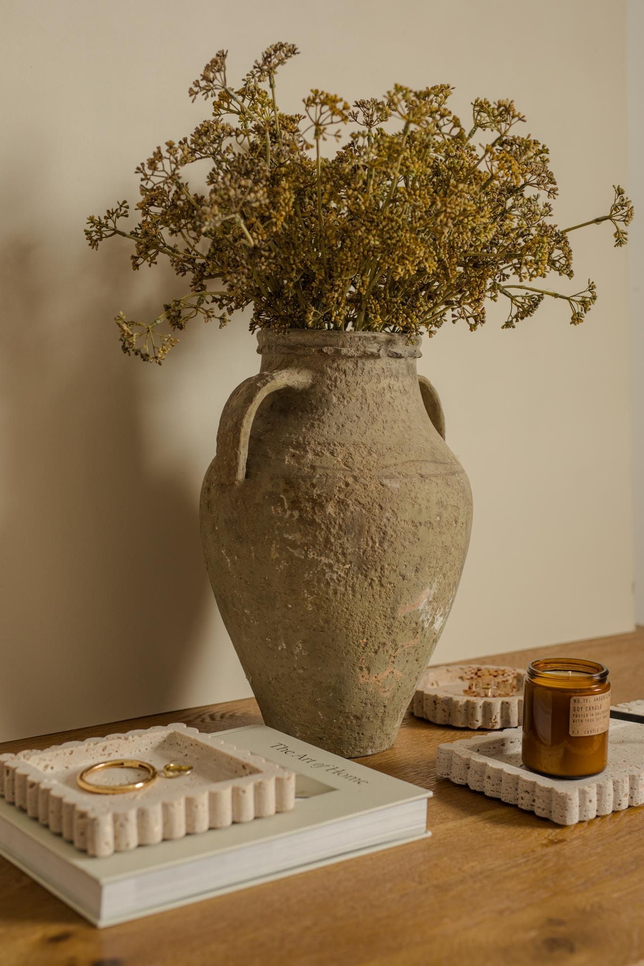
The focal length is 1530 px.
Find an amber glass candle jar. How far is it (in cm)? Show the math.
Location: (566, 717)
Opposite edges: (565, 777), (567, 658)
Size in pixels = √((567 − 565)² + (777 − 658)²) = 119 px
Real size ≈ 9.4 cm
Distance from the camera = focal length × real size ÷ size in pixels = 1530 × 9.4 ÷ 119 = 120.9 cm
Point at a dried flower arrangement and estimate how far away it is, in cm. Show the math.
Location: (347, 212)
Opposite edges: (93, 216), (630, 216)
Size in pixels = 630 − 93 = 537 px
Real size ≈ 45.5 cm
Distance from the camera = focal length × real size ÷ size in pixels = 1530 × 45.5 ÷ 537 = 129.6 cm
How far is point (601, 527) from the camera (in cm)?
188.2
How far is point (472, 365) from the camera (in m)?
1.712
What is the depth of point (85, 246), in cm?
141.9
